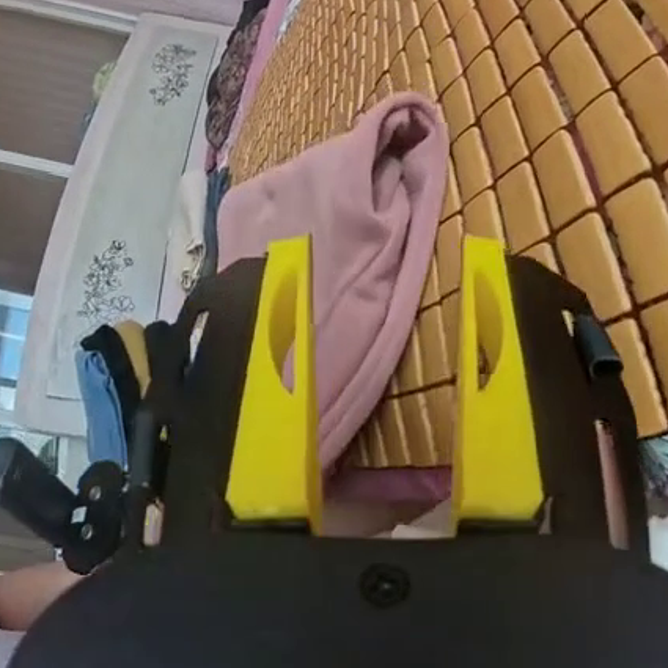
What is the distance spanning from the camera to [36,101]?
157.3cm

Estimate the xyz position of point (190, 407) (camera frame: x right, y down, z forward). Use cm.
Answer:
(-2.6, 1.4, 7.9)

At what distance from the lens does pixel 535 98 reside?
0.158m

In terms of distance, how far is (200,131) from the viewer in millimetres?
1611

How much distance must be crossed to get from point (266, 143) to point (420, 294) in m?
0.572

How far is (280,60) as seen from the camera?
728mm

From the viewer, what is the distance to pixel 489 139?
0.186m

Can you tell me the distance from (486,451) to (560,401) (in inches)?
0.68

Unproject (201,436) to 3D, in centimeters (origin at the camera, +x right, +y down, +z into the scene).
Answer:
(-2.3, 1.8, 7.5)

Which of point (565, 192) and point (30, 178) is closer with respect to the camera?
point (565, 192)

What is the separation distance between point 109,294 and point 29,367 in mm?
353

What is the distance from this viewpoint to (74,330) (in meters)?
1.311

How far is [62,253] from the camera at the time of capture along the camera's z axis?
135.9cm

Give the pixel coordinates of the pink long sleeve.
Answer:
(362, 223)

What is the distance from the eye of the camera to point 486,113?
0.614ft

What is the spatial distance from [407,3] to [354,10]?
0.173 m

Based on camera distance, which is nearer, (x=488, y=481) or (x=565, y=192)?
(x=488, y=481)

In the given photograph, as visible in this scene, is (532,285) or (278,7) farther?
(278,7)
